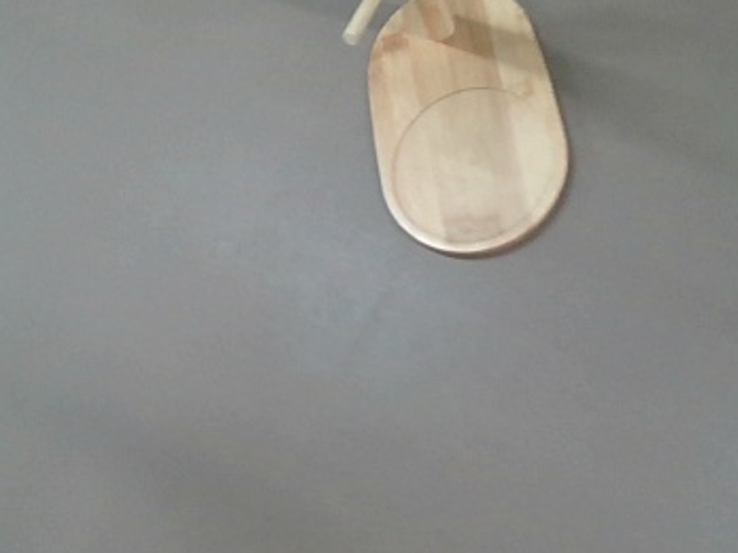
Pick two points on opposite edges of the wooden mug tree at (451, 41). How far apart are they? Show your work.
Actual size ≈ 12.4 cm
Endpoints: (369, 60), (529, 25)
Apparent size = √((529 - 369)² + (60 - 25)²) = 164 px
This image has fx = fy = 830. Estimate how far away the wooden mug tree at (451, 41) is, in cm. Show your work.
Depth = focal length · actual size / apparent size = 830 · 12.4 / 164 = 62.8 cm
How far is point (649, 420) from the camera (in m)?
0.55
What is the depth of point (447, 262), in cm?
61.0
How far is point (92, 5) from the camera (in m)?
0.76
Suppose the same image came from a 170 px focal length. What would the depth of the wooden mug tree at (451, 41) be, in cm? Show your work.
Depth = focal length · actual size / apparent size = 170 · 12.4 / 164 = 12.9 cm
